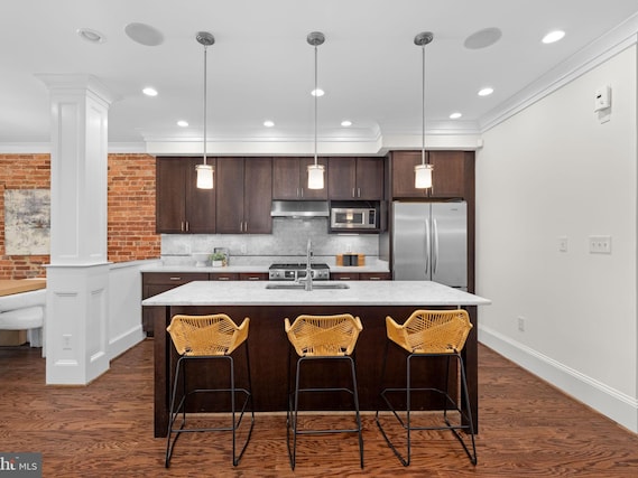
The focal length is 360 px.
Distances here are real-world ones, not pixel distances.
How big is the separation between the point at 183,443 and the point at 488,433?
6.32 feet

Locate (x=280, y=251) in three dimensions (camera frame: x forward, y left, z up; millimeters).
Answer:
(5292, 553, -180)

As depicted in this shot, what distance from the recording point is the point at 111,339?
3819 millimetres

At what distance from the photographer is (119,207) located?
208 inches

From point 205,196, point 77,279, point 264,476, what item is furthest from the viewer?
point 205,196

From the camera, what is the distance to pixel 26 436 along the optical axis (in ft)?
7.61

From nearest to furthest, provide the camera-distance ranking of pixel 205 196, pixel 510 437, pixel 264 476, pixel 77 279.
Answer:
1. pixel 264 476
2. pixel 510 437
3. pixel 77 279
4. pixel 205 196

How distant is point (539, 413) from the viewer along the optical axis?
258 cm

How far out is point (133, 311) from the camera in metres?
4.40

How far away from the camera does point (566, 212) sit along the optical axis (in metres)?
2.94

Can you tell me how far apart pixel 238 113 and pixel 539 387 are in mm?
3980

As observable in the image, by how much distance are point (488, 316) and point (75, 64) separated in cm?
473

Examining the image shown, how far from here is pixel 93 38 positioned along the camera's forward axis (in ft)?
8.36

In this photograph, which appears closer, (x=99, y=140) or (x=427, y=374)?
(x=427, y=374)

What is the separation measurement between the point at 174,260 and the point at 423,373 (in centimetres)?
399

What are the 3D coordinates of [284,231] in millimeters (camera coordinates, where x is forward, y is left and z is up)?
(5287, 504, 114)

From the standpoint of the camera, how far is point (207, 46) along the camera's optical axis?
2650 millimetres

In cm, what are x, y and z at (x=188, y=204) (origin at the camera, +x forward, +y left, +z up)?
(498, 178, 48)

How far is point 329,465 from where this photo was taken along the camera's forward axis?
2019 millimetres

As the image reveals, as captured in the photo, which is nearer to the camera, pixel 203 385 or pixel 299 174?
pixel 203 385

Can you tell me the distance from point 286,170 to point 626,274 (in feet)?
12.4

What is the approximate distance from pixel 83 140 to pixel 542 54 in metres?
3.80

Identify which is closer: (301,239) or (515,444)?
(515,444)
